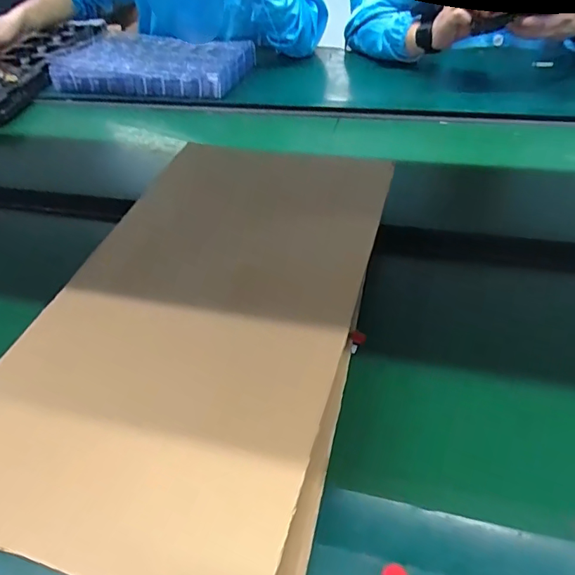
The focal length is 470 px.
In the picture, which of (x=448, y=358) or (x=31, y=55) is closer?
(x=448, y=358)

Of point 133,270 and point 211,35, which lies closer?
point 133,270

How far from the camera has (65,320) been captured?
454mm

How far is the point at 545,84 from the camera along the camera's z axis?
0.972 metres

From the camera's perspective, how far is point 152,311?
0.499m

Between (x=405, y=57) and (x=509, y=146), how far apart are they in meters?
0.300

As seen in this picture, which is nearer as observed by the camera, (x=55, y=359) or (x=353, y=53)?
(x=55, y=359)

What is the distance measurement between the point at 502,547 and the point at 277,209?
15.55 inches

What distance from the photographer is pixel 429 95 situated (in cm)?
101.9

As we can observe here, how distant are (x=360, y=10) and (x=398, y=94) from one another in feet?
0.599

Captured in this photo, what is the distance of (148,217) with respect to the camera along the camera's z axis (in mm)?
530

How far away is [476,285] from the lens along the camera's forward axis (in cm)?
78.1

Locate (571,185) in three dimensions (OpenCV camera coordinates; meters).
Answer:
(0.529, -0.189, 0.878)

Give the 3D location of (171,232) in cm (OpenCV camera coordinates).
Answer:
(-12.9, -6.1, 52.4)

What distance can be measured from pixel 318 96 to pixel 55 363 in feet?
2.850

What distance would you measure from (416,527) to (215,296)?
0.303 metres

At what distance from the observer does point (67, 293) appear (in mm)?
468

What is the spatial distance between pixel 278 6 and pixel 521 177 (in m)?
0.565

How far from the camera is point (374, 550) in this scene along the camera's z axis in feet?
1.101

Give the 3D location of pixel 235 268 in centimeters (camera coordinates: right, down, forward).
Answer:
(-6.0, -2.1, 54.2)

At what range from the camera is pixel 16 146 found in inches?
34.91

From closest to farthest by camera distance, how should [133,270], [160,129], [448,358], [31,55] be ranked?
[133,270] → [448,358] → [160,129] → [31,55]

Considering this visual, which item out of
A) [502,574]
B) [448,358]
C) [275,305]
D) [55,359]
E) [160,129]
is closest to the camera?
[502,574]
